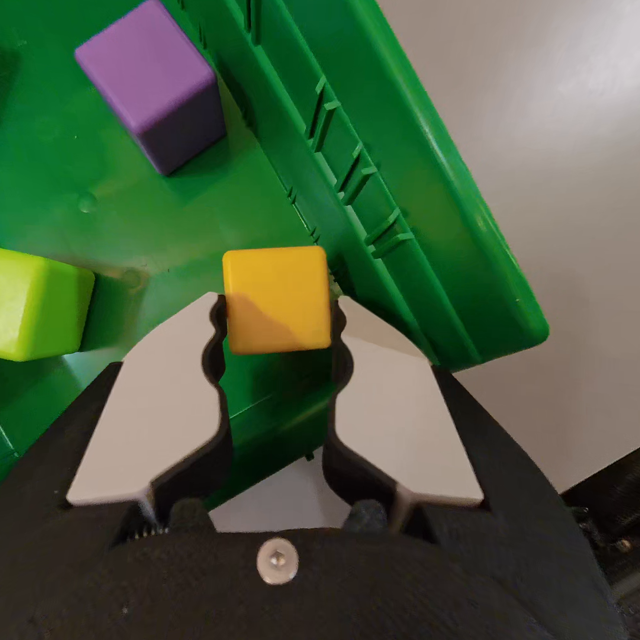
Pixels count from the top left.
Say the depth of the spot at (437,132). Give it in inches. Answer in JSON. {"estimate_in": 3.4}
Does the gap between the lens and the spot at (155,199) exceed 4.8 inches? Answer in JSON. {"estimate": true}
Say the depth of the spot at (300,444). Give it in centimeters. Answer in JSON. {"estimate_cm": 13.1}
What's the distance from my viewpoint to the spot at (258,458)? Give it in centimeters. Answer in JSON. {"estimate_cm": 12.9}
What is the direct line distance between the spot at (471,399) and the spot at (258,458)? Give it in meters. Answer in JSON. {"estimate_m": 0.080}
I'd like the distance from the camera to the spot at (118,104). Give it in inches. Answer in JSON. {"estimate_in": 5.1}
